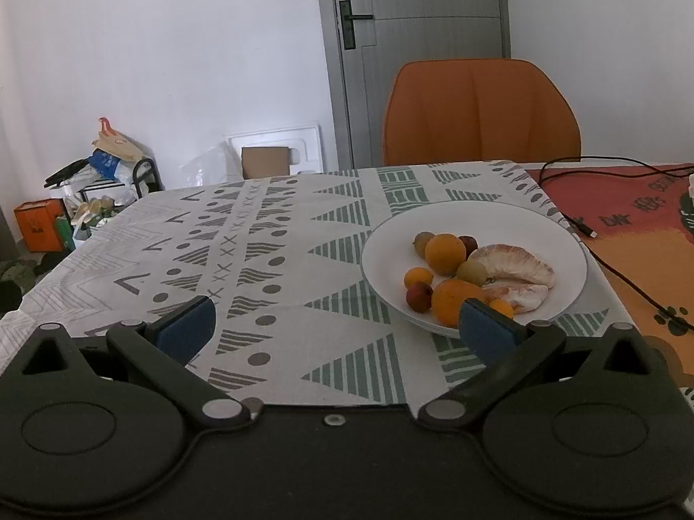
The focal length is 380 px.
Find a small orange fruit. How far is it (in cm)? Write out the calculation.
Pixel: (444, 250)
Opposite edges: (432, 269), (457, 237)
Size in the image = √((457 - 432)² + (269 - 237)²) = 41 px
Actual size ≈ 3.7 cm
Distance = focal length · actual size / size in the image = 380 · 3.7 / 41 = 34.3 cm
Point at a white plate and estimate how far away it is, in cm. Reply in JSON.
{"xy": [387, 257], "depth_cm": 35.6}
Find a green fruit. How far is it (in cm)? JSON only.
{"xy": [472, 271], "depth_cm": 31.9}
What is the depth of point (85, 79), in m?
1.719
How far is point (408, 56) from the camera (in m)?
1.639
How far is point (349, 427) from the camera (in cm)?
5.3
